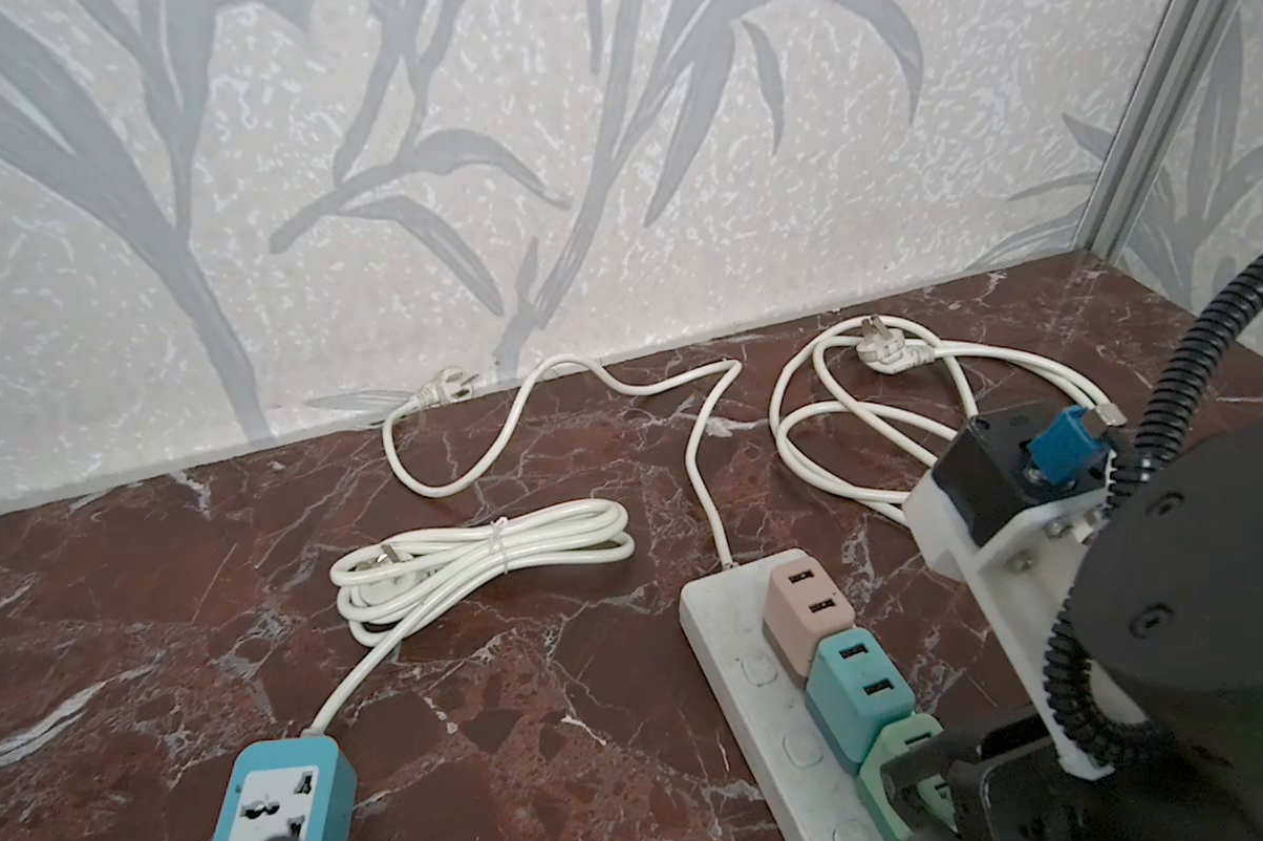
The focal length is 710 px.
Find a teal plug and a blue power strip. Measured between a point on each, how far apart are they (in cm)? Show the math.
Teal plug: pixel (860, 694), depth ~ 29.5 cm
Blue power strip: pixel (294, 777), depth ~ 32.8 cm
Offset across the image ~ 25.5 cm
Depth offset = 32.8 - 29.5 = 3.3 cm
Total distance = sqrt(offset across the image**2 + depth offset**2) = sqrt(25.5**2 + 3.3**2) = 25.7 cm
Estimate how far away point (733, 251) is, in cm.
61.1
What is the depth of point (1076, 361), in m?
0.566
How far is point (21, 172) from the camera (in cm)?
42.2
